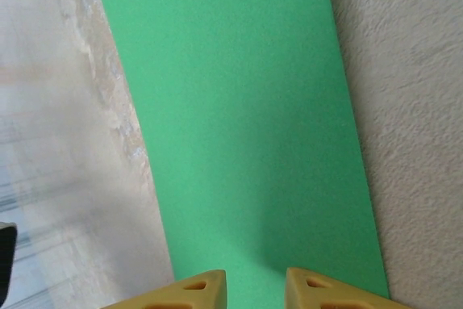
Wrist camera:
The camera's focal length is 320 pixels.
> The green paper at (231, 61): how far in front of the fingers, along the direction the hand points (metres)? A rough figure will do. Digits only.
0.02
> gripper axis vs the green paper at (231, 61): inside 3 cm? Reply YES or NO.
NO
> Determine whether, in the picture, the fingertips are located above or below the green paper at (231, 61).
below
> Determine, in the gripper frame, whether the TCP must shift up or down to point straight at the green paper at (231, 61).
up
